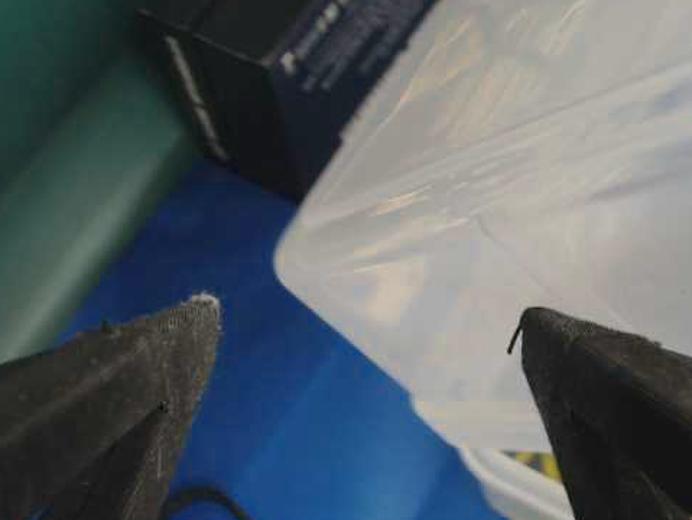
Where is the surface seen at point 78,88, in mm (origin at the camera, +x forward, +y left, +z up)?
(322, 93, 60)

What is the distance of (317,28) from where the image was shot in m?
0.314

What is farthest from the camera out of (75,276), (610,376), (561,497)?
(75,276)

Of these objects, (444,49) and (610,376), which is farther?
(444,49)

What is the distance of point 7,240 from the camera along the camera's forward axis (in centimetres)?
32.7

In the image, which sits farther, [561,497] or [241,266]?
[241,266]

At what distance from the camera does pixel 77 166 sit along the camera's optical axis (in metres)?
0.337

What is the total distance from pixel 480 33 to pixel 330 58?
0.095m

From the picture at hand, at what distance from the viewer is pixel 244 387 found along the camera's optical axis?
0.346 m

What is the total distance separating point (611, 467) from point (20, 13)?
23.0 centimetres

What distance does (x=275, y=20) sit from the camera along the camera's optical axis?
304mm

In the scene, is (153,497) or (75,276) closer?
(153,497)

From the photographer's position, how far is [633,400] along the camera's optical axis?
11.1 centimetres

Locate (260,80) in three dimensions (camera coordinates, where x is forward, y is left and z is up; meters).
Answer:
(0.306, 0.028, 0.059)

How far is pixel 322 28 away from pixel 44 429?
0.241 metres

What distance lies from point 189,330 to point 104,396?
3.5cm

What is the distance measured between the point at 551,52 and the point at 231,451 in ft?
0.696

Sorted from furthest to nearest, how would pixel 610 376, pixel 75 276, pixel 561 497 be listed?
pixel 75 276 > pixel 561 497 > pixel 610 376

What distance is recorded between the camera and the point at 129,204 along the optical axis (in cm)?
36.4

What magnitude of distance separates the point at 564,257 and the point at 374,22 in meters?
0.115

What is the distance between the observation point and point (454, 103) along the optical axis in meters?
0.387

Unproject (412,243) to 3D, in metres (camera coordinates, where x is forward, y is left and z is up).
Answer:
(0.352, -0.025, 0.006)

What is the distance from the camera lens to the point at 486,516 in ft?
1.026
